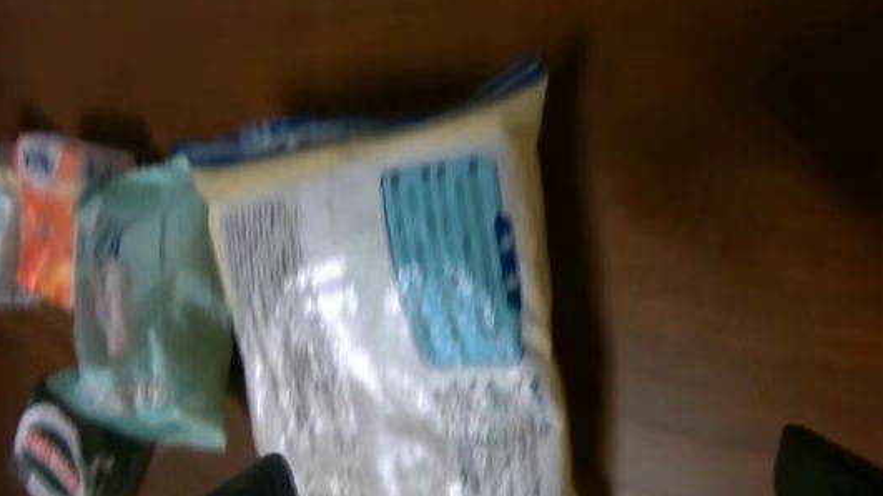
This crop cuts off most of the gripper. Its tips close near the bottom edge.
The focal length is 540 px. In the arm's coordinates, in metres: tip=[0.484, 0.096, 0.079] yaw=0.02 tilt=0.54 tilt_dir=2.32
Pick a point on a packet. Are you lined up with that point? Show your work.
Packet: at (143, 385)
Going straight down, the gripper lands at: (619, 386)
Gap right in the image ~ -0.190 m
Gap up in the image ~ -0.010 m
Image right, in the arm's axes = (cos(yaw), sin(yaw)) = (cos(0.02), sin(0.02)) = (1.000, 0.020)
Image up, in the arm's axes = (-sin(yaw), cos(yaw)) = (-0.020, 1.000)
Move = gap right * image right + gap up * image up = -0.190 * (1.000, 0.020) + (-0.010) * (-0.020, 1.000) = (-0.190, -0.014) m
Target = tip + move = (0.484, 0.096) + (-0.190, -0.014) = (0.294, 0.082) m
Length of the move = sqrt((-0.190)**2 + (-0.014)**2) = 0.191 m
Lined up (within 0.02 m)? 0.191 >= 0.02, so no
